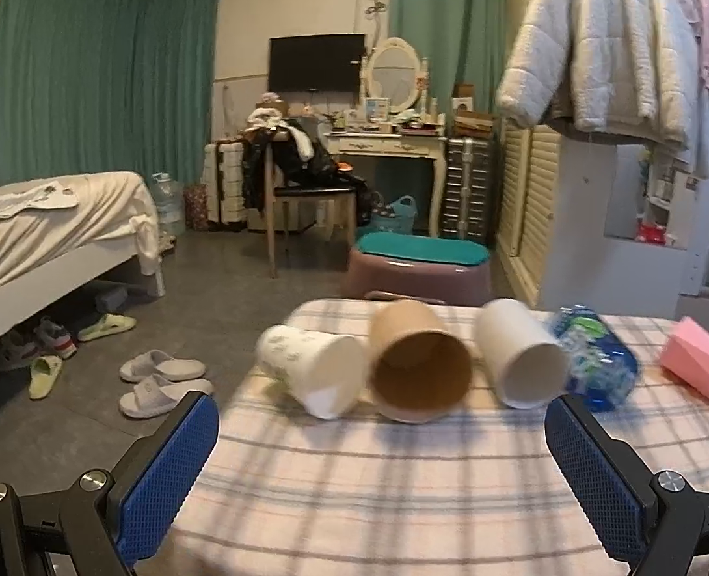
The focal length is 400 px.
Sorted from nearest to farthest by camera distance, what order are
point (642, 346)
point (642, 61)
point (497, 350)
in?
point (497, 350), point (642, 346), point (642, 61)

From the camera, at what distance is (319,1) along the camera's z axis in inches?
95.15

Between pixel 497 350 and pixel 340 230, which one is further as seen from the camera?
pixel 340 230

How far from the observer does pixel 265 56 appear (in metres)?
2.659

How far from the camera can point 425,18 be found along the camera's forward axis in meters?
2.305

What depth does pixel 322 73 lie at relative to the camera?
101.99 inches

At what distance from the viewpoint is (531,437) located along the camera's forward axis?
292 mm

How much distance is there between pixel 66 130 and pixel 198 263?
5.777 feet

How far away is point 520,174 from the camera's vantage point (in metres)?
1.902

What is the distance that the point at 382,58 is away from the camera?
7.955 ft

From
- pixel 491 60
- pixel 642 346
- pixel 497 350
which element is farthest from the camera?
pixel 491 60

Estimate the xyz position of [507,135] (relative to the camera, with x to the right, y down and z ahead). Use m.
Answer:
(0.950, -0.956, 2.252)

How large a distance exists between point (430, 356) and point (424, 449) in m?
0.098

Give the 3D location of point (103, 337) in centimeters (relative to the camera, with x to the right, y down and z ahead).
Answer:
(-101.3, 20.0, 137.5)

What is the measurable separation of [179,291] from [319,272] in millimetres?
723

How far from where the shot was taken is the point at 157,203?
2.585 m

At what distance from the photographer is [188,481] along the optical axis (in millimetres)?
87

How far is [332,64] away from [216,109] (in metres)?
1.044

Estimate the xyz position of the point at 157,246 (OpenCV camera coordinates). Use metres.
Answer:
(-0.876, -0.180, 1.617)

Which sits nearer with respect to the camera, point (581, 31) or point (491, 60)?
point (581, 31)

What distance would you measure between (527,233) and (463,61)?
4.578ft

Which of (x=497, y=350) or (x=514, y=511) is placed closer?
(x=514, y=511)

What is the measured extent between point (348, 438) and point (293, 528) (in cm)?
9.6
